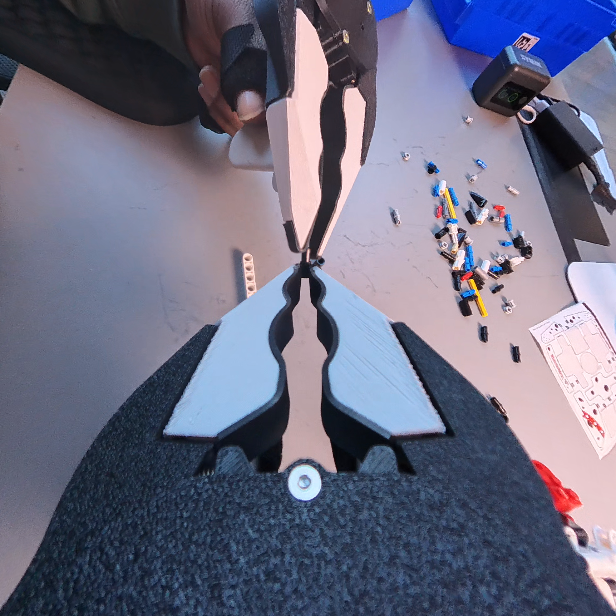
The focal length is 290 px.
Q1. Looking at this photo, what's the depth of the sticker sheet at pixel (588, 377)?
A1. 309 mm.

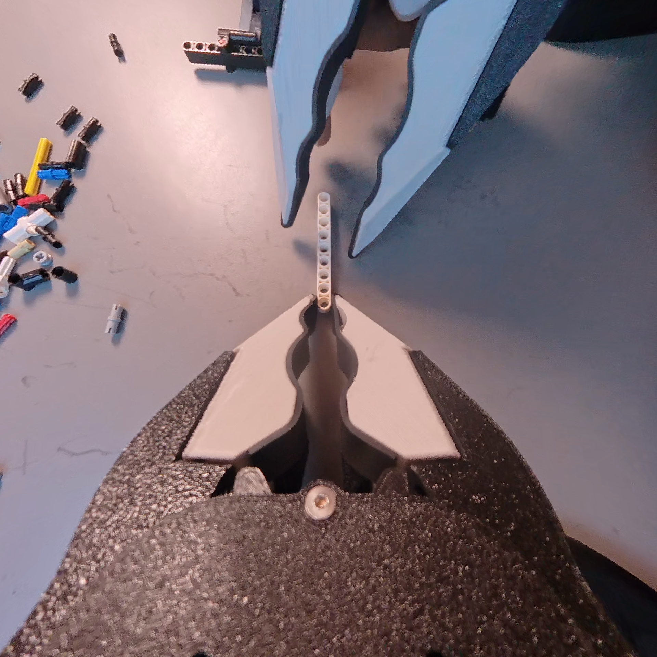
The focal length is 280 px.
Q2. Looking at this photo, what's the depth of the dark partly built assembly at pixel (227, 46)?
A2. 177 mm.

